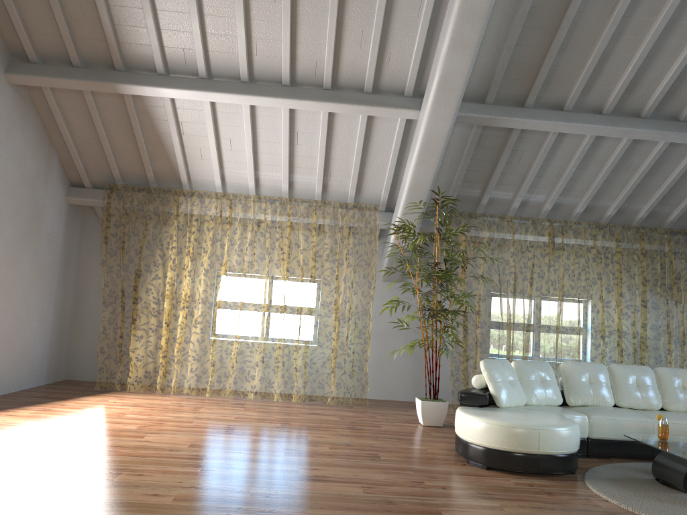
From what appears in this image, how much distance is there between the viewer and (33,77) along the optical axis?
595 cm

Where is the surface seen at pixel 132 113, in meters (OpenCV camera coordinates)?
(-2.34, -1.59, 6.59)

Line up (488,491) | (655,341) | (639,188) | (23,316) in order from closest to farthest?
(488,491), (23,316), (639,188), (655,341)

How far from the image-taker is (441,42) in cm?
524

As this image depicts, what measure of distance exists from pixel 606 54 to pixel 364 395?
945cm

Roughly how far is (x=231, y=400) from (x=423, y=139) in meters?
3.80

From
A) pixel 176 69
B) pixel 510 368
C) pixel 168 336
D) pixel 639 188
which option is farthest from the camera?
pixel 168 336

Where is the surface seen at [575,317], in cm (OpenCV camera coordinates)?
(487, 126, 1251)

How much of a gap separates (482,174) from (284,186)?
247 cm

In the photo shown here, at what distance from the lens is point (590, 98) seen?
6.27m

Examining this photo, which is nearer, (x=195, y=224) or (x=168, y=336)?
(x=195, y=224)

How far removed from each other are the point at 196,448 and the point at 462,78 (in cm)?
387

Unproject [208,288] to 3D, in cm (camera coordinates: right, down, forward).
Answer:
(-352, 80, 1559)

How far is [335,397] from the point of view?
44.1 ft

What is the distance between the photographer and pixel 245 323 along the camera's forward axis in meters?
15.1

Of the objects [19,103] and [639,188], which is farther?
[639,188]

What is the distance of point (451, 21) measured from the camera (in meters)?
4.91

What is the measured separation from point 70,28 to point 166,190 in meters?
10.8

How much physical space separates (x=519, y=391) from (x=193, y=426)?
115 inches

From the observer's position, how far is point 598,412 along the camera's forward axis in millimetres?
5290

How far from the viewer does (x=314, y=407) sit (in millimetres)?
7080

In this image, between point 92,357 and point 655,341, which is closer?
point 92,357

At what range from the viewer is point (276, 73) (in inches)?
241
